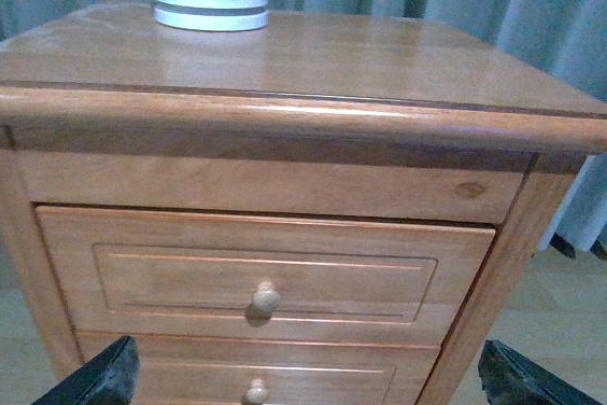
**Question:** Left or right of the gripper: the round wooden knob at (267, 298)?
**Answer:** left

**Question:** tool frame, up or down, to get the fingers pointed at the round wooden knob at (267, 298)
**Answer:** down

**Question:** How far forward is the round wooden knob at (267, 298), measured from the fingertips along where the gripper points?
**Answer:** roughly 233 mm

